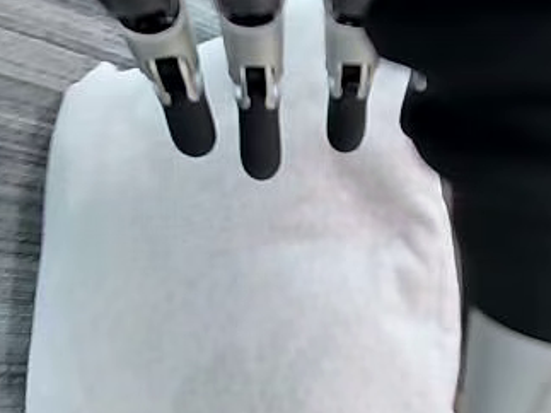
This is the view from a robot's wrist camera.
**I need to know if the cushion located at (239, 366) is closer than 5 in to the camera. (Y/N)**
N

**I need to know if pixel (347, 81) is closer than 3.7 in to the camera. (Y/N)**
N

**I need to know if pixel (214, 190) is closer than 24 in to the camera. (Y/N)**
Y

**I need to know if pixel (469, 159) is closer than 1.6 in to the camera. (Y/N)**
N

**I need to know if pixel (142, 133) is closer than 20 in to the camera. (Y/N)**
Y

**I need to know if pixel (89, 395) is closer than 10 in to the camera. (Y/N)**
N

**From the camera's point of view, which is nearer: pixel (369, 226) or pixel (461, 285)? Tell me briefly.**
Of the two, pixel (369, 226) and pixel (461, 285), the one nearest the camera is pixel (461, 285).

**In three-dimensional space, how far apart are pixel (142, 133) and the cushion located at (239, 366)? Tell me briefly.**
Measured in 3D, the distance from pixel (142, 133) to the cushion located at (239, 366) is 7.2 in.

